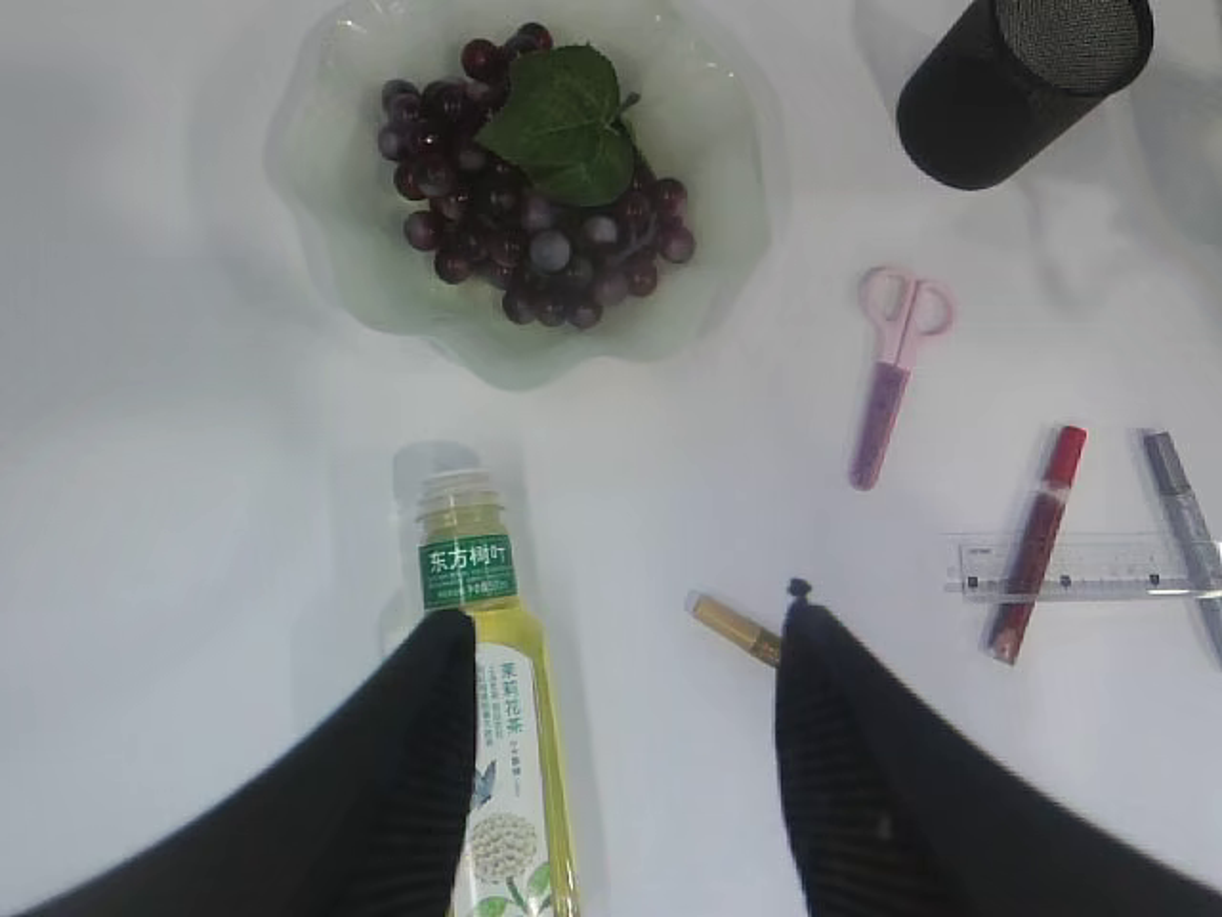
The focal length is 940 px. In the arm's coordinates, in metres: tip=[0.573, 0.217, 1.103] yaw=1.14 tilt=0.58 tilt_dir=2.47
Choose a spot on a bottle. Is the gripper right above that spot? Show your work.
Bottle: pixel (516, 868)
Where the gripper would land: (513, 633)
Error right in the picture: about 0.003 m
Error up in the picture: about -0.089 m
Picture right, in the arm's axes = (cos(yaw), sin(yaw)) = (cos(1.14), sin(1.14)) = (0.418, 0.909)
Picture up, in the arm's axes = (-sin(yaw), cos(yaw)) = (-0.909, 0.418)
Move = error right * picture right + error up * picture up = 0.003 * (0.418, 0.909) + (-0.089) * (-0.909, 0.418) = (0.082, -0.034) m
Target = tip + move = (0.573, 0.217) + (0.082, -0.034) = (0.655, 0.183) m
Distance to move = sqrt(0.082^2 + (-0.034)^2) = 0.089 m
Lined up (within 0.02 m)? 0.089 >= 0.02, so no
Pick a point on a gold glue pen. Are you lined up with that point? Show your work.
Gold glue pen: pixel (707, 610)
Where the gripper would land: (513, 633)
Error right in the picture: about 0.096 m
Error up in the picture: about 0.011 m
Picture right, in the arm's axes = (cos(yaw), sin(yaw)) = (cos(1.14), sin(1.14)) = (0.418, 0.909)
Picture up, in the arm's axes = (-sin(yaw), cos(yaw)) = (-0.909, 0.418)
Move = error right * picture right + error up * picture up = 0.096 * (0.418, 0.909) + 0.011 * (-0.909, 0.418) = (0.030, 0.092) m
Target = tip + move = (0.573, 0.217) + (0.030, 0.092) = (0.603, 0.309) m
Distance to move = sqrt(0.030^2 + 0.092^2) = 0.097 m
Lined up (within 0.02 m)? 0.097 >= 0.02, so no
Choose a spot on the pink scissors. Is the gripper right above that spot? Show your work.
Pink scissors: pixel (909, 310)
Where the gripper would land: (513, 633)
Error right in the picture: about 0.212 m
Error up in the picture: about 0.171 m
Picture right, in the arm's axes = (cos(yaw), sin(yaw)) = (cos(1.14), sin(1.14)) = (0.418, 0.909)
Picture up, in the arm's axes = (-sin(yaw), cos(yaw)) = (-0.909, 0.418)
Move = error right * picture right + error up * picture up = 0.212 * (0.418, 0.909) + 0.171 * (-0.909, 0.418) = (-0.067, 0.264) m
Target = tip + move = (0.573, 0.217) + (-0.067, 0.264) = (0.506, 0.481) m
Distance to move = sqrt((-0.067)^2 + 0.264^2) = 0.272 m
Lined up (within 0.02 m)? 0.272 >= 0.02, so no
